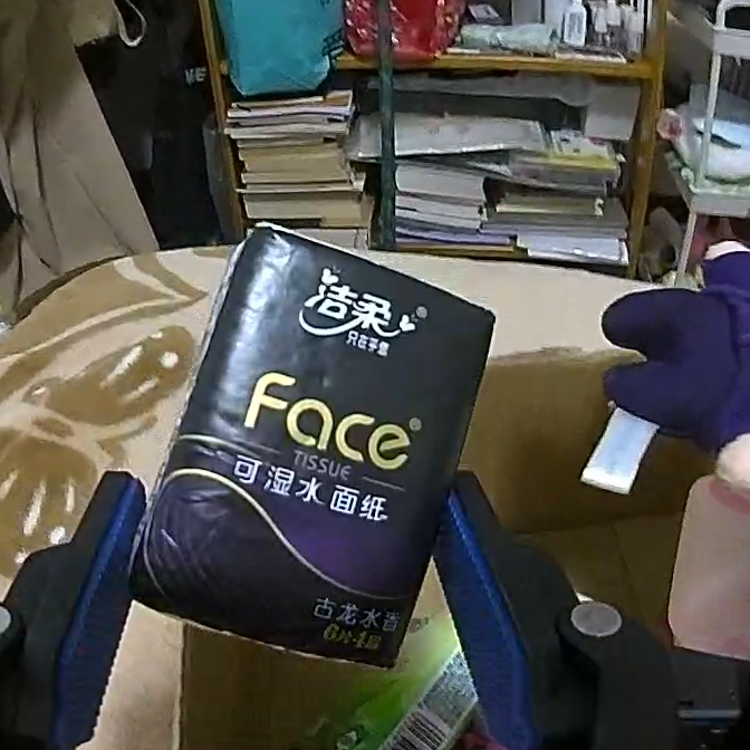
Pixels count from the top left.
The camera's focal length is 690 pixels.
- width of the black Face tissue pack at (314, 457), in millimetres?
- 44 millimetres
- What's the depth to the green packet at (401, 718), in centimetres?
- 18.7 centimetres
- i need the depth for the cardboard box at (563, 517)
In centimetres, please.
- 28.2 centimetres
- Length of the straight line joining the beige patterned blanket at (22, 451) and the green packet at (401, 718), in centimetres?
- 27.6 centimetres
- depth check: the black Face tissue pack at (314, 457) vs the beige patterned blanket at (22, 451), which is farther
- the beige patterned blanket
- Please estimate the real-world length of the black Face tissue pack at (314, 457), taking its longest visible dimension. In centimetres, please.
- 6.3 centimetres
